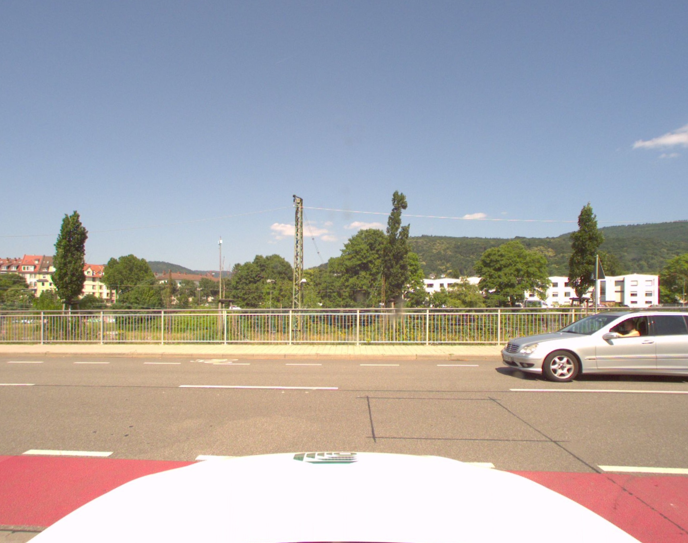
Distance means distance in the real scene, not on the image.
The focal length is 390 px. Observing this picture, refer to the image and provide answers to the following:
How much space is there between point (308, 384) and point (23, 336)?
1391cm

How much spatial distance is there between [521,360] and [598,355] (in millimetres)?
1572

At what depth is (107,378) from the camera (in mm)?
7887

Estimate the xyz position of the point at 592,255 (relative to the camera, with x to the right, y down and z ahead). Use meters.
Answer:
(9.14, -0.53, 15.18)

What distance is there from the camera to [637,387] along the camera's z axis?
7.18m

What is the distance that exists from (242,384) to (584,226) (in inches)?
570

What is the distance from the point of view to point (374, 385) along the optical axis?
723cm

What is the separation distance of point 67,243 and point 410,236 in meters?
14.6

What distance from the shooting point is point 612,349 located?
782 cm

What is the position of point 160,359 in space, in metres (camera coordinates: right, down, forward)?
(-5.55, 2.61, 11.23)

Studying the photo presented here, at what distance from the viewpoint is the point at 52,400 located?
6028 mm

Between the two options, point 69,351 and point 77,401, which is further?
point 69,351

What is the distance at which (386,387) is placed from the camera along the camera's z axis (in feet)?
23.1

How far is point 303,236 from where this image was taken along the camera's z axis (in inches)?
1170

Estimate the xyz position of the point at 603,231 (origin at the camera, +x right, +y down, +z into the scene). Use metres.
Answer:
(9.48, -1.38, 15.22)

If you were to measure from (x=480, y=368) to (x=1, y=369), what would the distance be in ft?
39.4

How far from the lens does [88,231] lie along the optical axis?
16.8 meters

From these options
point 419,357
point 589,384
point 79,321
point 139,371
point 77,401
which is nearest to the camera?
point 77,401

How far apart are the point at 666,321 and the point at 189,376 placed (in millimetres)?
9748

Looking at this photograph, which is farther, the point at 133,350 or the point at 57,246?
the point at 57,246

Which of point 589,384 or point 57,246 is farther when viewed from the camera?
point 57,246

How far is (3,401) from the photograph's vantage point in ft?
19.4

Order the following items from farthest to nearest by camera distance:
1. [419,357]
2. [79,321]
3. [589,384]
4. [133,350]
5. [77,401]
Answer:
1. [79,321]
2. [133,350]
3. [419,357]
4. [589,384]
5. [77,401]
